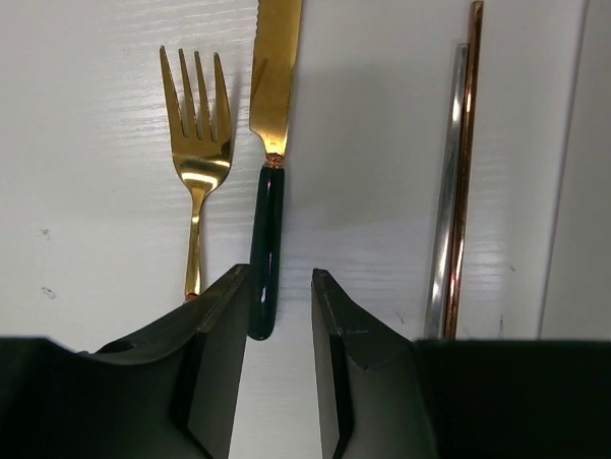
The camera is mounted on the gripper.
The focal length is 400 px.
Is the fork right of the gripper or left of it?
left
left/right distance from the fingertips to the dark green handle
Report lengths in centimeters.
0.6 left
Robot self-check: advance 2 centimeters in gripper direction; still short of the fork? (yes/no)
yes
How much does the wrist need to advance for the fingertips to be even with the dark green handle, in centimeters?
2.1
